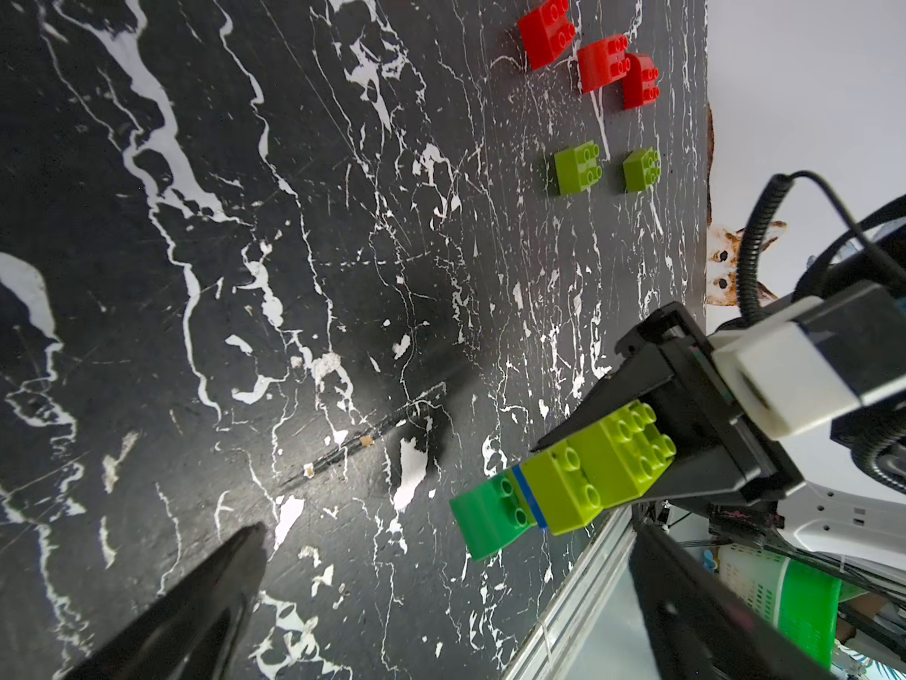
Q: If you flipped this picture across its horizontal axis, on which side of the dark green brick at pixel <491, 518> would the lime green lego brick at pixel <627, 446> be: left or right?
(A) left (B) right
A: (B)
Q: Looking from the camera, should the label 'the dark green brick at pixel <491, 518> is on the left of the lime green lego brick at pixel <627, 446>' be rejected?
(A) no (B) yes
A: (A)
